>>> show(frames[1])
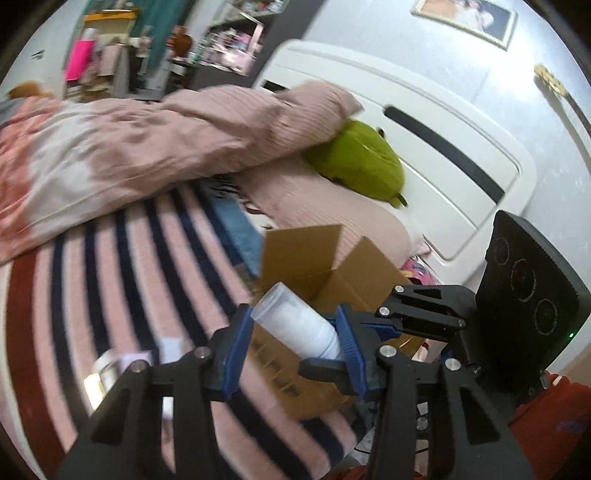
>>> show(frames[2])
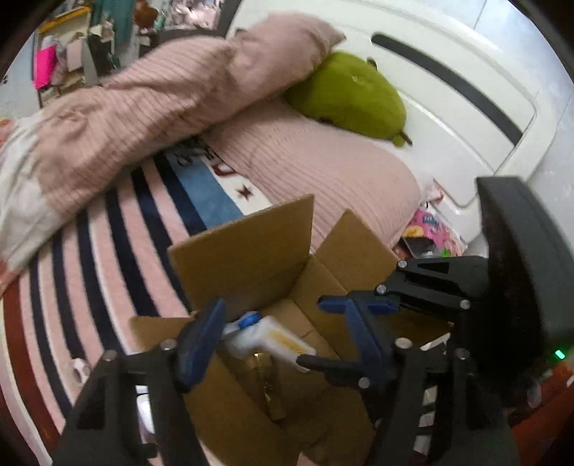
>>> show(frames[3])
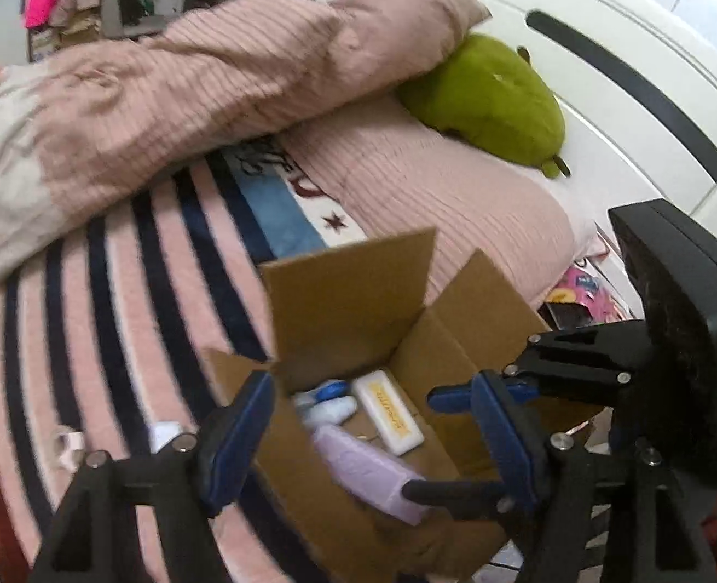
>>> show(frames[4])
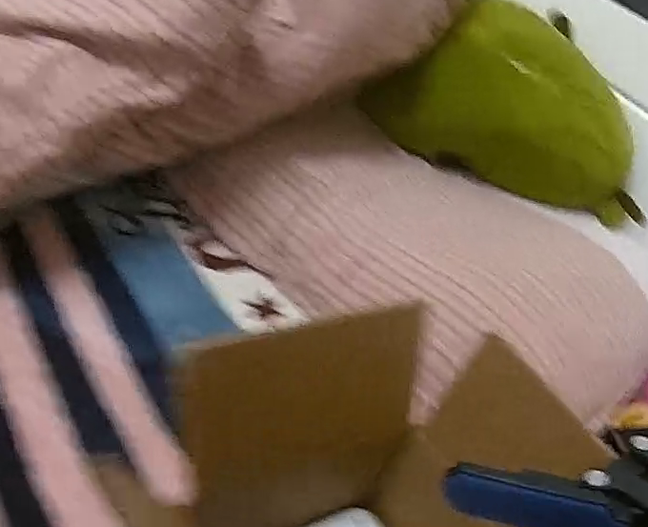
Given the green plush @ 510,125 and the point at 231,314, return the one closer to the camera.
the point at 231,314

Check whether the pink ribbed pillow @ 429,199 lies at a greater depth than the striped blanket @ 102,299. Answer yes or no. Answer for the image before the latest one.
yes

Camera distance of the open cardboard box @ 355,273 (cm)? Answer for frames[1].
30.8 centimetres

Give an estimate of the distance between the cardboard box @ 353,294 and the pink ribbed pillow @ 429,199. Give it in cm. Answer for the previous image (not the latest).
25.5 centimetres

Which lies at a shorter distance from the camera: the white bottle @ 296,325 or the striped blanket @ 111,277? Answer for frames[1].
the white bottle

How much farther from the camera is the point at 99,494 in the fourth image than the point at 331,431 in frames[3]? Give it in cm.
6.7 centimetres

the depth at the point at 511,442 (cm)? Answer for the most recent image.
25.8 centimetres

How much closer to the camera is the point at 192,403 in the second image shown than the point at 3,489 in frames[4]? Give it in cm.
20.7 centimetres

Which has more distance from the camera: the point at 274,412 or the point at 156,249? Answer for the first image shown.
the point at 156,249

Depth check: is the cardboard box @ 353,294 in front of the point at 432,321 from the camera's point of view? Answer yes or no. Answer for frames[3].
yes

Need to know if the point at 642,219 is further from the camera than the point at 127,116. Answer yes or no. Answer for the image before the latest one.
no

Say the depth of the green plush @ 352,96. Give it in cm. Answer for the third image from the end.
41.8 centimetres

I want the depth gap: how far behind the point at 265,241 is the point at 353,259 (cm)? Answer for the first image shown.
8.5 centimetres

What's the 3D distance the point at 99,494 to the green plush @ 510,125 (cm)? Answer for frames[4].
52.4 centimetres

